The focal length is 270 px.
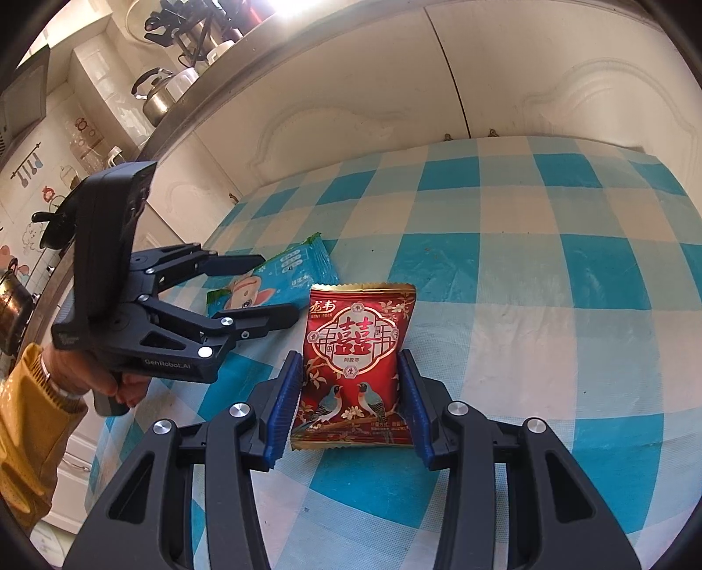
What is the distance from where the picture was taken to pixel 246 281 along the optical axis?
0.214 metres

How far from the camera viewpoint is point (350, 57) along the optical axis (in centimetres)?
20.8

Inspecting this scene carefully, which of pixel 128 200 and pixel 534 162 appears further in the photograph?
pixel 534 162

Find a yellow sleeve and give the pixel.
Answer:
[40, 395]

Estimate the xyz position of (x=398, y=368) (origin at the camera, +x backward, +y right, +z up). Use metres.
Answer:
(-0.110, 0.019, -0.033)

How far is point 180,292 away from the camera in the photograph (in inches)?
11.92

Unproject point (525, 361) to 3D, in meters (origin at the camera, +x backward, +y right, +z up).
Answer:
(-0.103, 0.079, -0.032)

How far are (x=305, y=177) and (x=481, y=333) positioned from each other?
313 millimetres

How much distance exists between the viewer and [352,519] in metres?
0.088

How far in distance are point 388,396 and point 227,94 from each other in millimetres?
410

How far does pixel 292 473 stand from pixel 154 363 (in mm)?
88

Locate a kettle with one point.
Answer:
(154, 92)

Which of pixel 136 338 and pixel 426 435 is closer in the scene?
pixel 426 435

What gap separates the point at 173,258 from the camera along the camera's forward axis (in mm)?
189

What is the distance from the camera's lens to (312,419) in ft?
0.345

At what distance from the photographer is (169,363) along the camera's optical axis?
105 millimetres

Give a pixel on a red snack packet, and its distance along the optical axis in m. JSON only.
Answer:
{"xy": [358, 364], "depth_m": 0.110}

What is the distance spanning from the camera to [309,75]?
0.238 meters

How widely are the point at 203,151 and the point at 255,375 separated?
43.2 cm
